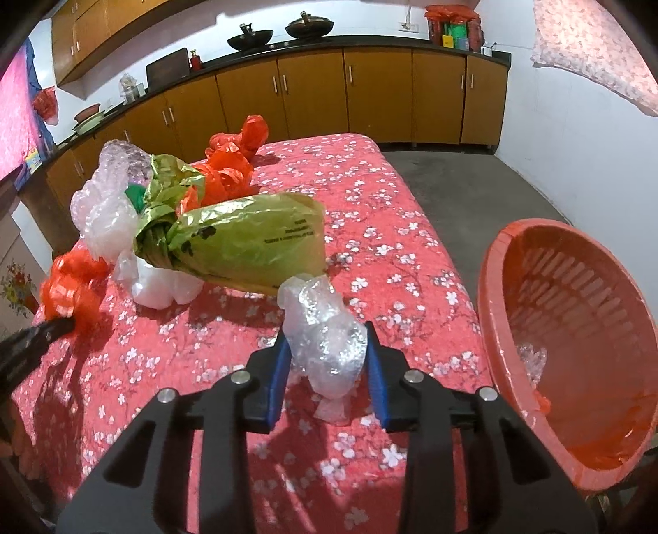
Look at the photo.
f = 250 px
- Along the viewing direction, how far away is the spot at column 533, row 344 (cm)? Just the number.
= 27.4
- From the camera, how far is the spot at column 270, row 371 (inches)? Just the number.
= 3.2
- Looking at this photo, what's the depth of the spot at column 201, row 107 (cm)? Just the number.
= 118.0
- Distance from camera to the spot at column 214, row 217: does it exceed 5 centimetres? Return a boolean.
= True
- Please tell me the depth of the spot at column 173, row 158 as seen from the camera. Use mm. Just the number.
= 154
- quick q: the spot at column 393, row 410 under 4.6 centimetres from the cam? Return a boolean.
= False
